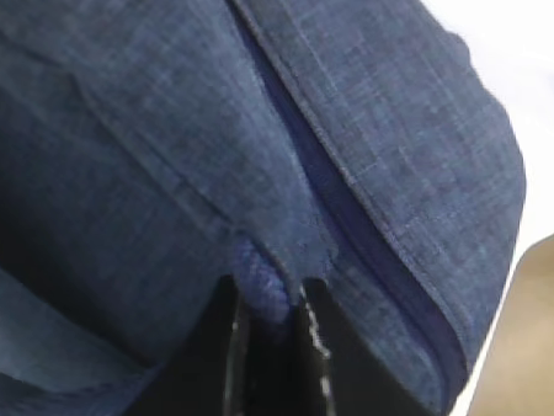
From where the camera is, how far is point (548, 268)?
1289mm

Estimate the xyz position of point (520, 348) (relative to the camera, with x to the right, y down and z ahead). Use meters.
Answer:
(0.463, 0.267, 1.201)

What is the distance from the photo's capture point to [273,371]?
0.106 meters

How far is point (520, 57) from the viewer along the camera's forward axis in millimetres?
389

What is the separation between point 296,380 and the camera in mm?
83

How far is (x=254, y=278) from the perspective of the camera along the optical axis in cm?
10.3

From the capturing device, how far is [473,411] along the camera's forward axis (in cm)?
113.7

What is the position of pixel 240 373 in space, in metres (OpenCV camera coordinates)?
(-0.005, 0.023, 0.088)

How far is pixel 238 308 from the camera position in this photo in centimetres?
10.2

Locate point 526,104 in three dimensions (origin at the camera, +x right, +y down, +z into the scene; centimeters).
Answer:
(15.3, -6.4, 37.6)

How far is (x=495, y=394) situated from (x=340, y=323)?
3.850 feet

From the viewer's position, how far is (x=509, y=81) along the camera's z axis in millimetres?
378

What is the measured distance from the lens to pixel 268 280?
10.3 centimetres
